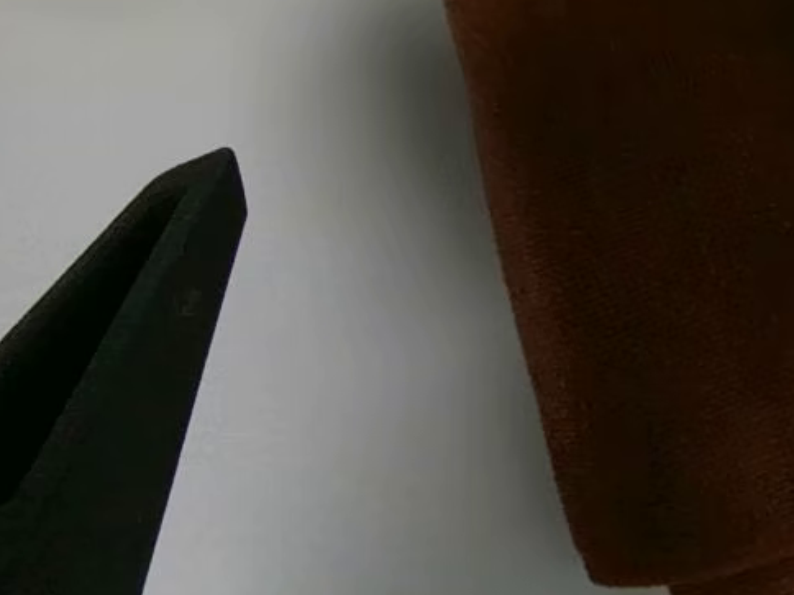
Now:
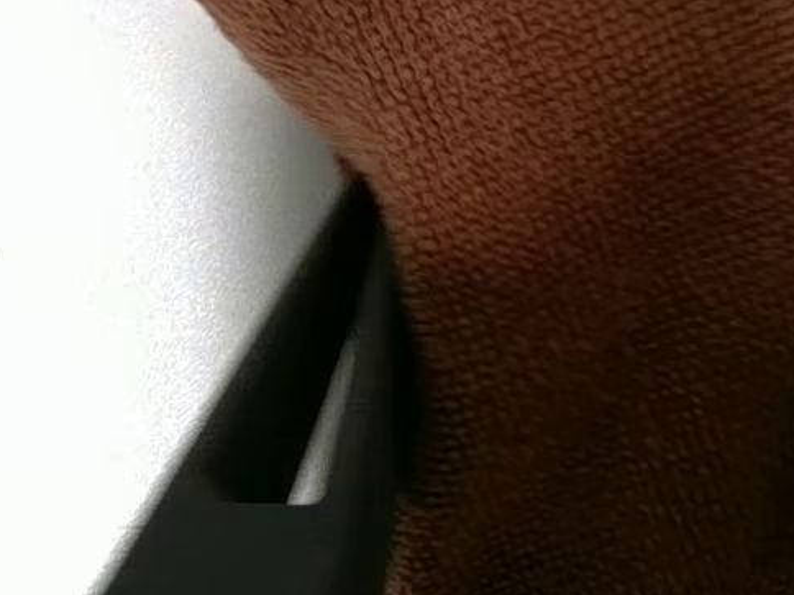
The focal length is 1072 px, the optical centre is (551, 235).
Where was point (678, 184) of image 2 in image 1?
[720, 183]
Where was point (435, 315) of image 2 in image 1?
[592, 244]
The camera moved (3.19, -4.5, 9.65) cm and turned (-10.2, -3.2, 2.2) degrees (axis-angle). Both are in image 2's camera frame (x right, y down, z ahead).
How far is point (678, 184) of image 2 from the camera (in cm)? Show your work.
In image 1: (720, 183)
Lens distortion: small
Without the rotation = (720, 183) rotated by (10.2, 3.2, -2.2) degrees = (781, -22)
Disparity in y = -22 - 184 = -206 px
Pixels from centre = -22 - 235 = -257 px
Depth = (focal length * move down - pixels from centre * move ahead) / disparity = (1072 * (-4.5) - (-257) * 9.65) / (-206) = (-4824 - (-2480.05)) / (-206) = -2343.95 / (-206) = 11.4 cm
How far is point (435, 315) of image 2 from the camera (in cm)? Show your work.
In image 1: (592, 244)
Lens distortion: small
Without the rotation = (592, 244) rotated by (10.2, 3.2, -2.2) degrees = (650, 48)
Disparity in y = 48 - 315 = -267 px
Pixels from centre = 48 - 235 = -187 px
Depth = (focal length * move down - pixels from centre * move ahead) / disparity = (1072 * (-4.5) - (-187) * 9.65) / (-267) = (-4824 - (-1804.55)) / (-267) = -3019.45 / (-267) = 11.3 cm
